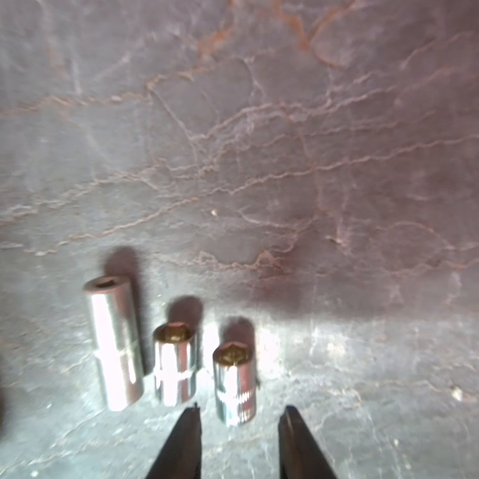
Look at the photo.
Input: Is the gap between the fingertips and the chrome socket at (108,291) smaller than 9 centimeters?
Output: Yes.
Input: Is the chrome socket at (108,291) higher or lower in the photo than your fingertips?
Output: Higher.
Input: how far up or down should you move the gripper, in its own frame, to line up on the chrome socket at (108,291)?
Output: Up: 3.0 centimeters.
